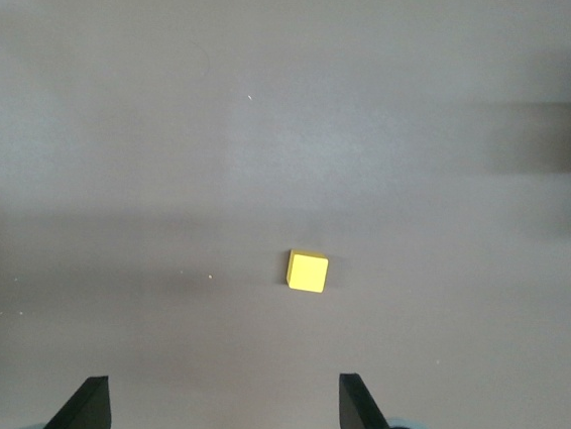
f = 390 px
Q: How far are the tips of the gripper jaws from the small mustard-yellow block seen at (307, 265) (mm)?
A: 405
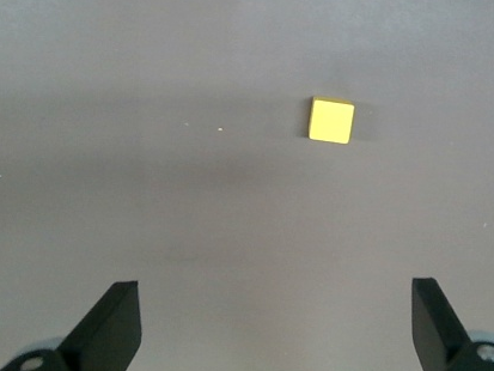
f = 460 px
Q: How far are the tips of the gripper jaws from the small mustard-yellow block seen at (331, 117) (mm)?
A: 417
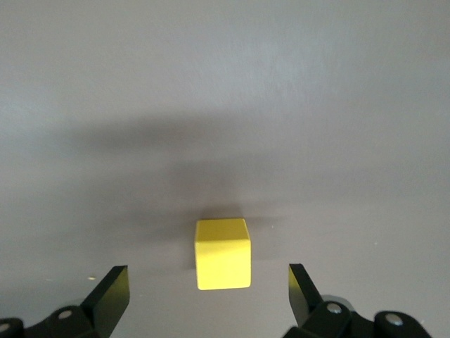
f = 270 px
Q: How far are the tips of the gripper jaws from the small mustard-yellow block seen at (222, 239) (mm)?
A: 81
